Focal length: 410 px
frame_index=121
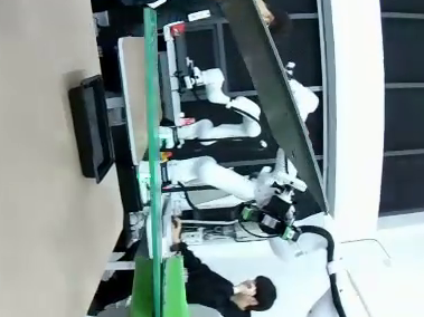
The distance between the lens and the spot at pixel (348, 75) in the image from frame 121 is 4.34 metres.
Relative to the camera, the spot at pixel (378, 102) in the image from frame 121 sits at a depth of 4.43 metres.
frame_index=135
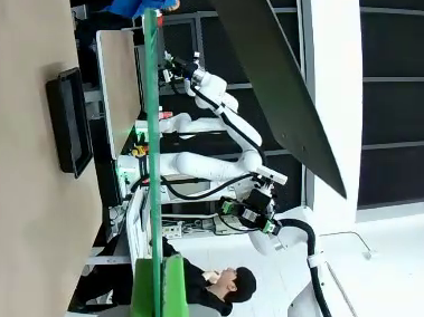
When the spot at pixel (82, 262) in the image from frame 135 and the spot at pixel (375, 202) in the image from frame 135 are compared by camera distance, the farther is the spot at pixel (375, 202) in the image from frame 135.
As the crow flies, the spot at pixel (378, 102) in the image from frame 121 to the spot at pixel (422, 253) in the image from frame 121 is 1.85 metres.
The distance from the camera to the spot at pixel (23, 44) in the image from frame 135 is 0.54 metres.
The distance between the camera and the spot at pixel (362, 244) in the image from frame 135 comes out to 4.64 metres.
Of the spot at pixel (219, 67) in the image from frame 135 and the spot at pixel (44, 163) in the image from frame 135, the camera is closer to the spot at pixel (44, 163) in the image from frame 135.
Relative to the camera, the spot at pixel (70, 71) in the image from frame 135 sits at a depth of 0.70 metres.
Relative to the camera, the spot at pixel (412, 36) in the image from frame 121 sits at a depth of 4.32 metres.
